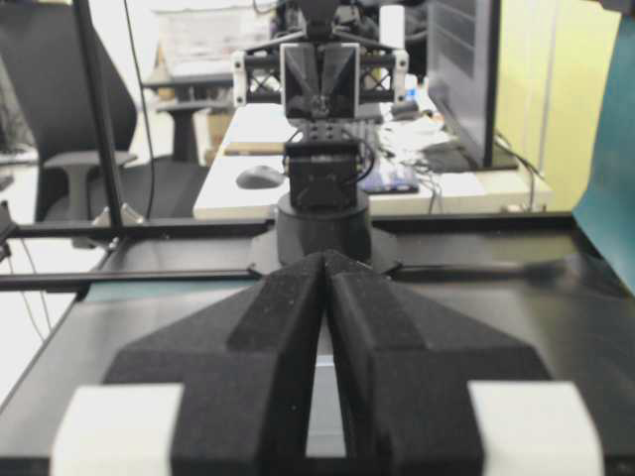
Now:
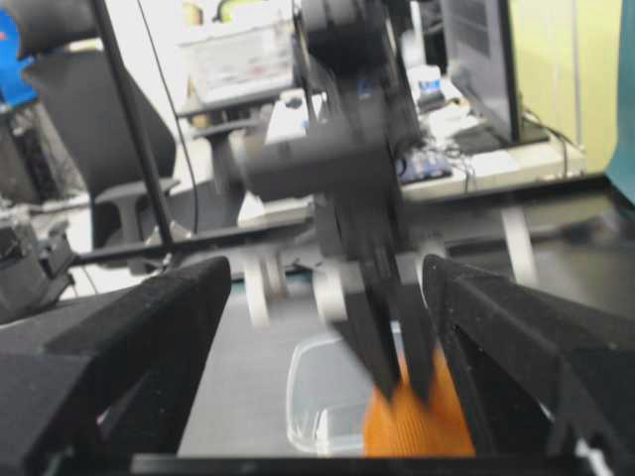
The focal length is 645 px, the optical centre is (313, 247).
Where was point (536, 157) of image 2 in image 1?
[503, 184]
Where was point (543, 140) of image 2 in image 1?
[512, 168]
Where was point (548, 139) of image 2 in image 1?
[516, 167]
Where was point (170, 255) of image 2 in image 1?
[117, 239]
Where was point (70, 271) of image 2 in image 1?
[8, 242]
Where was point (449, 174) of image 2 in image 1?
[416, 189]
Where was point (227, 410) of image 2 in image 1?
hidden
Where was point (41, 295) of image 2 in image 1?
out of view
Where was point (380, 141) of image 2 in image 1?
moved
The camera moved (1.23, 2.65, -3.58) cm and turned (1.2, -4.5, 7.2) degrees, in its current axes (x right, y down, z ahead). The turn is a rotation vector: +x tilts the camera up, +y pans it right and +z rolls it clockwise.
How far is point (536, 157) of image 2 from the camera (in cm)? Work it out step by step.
In image 1: (503, 184)
Lens distortion: small
Corrected for the turn = (503, 184) rotated by (-1.2, 4.5, -7.2) degrees = (550, 169)
Parallax in x = 550 - 536 = 14 px
Pixels from centre = 550 - 313 = 237 px
Depth = (focal length * move right - pixels from centre * move ahead) / parallax = (645 * 1.23 - 237 * (-3.58)) / 14 = (793.35 - (-848.46)) / 14 = 1641.81 / 14 = 117.3 cm
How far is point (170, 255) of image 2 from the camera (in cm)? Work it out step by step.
In image 1: (117, 239)
Lens distortion: small
Corrected for the turn = (117, 239) rotated by (-1.2, 4.5, -7.2) degrees = (172, 274)
Parallax in y = 274 - 255 = 19 px
Pixels from centre = 274 - 247 = 27 px
Depth = (focal length * move down - pixels from centre * move ahead) / parallax = (645 * 2.65 - 27 * (-3.58)) / 19 = (1709.25 - (-96.66)) / 19 = 1805.91 / 19 = 95.0 cm
